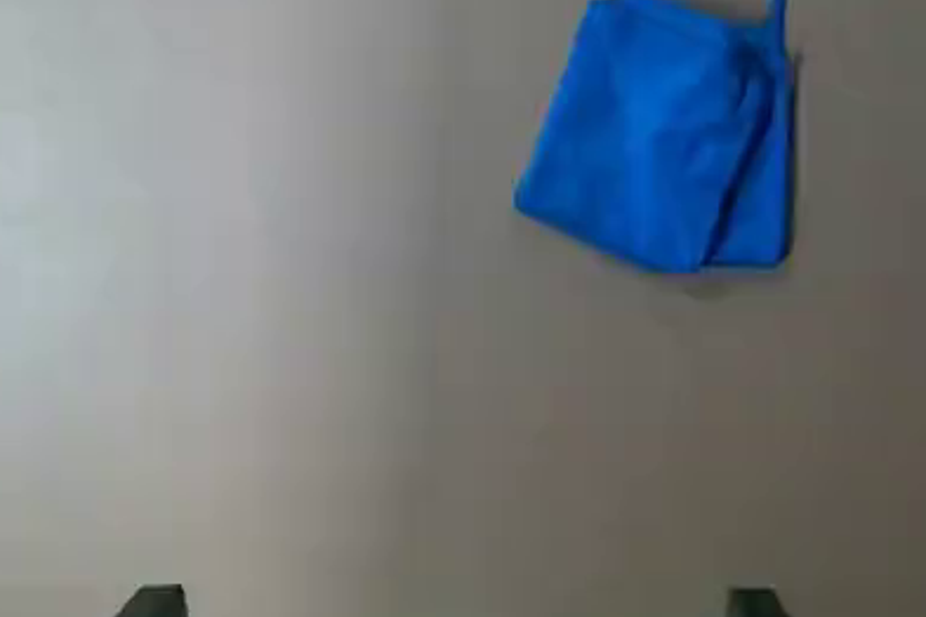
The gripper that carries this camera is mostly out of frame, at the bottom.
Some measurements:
distance from camera to the blue cloth @ x=660, y=166: 0.534 m
the blue cloth @ x=660, y=166 in-plane gripper correction: 0.093 m to the right; 0.075 m up
